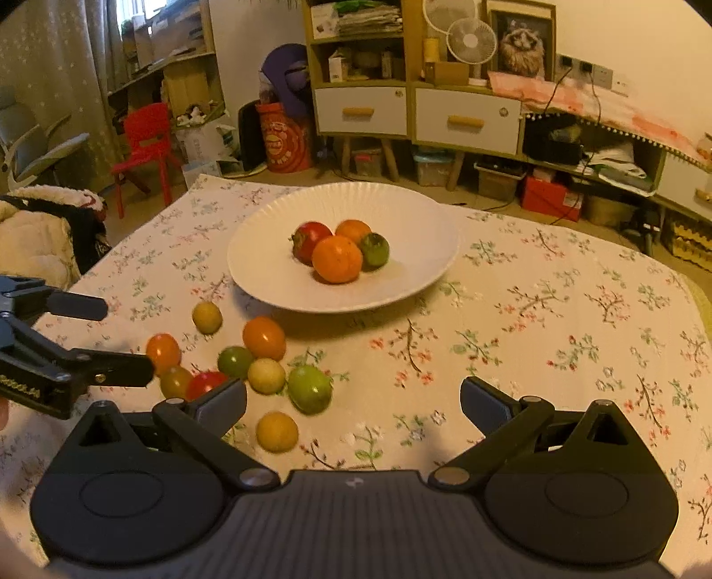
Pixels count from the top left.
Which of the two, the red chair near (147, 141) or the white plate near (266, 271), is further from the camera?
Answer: the red chair
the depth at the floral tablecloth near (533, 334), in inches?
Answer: 9.3 inches
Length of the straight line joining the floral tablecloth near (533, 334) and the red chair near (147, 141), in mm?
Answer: 1902 millimetres
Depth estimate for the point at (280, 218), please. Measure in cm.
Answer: 34.3 centimetres
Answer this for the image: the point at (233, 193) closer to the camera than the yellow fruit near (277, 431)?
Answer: no
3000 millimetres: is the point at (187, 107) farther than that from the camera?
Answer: no
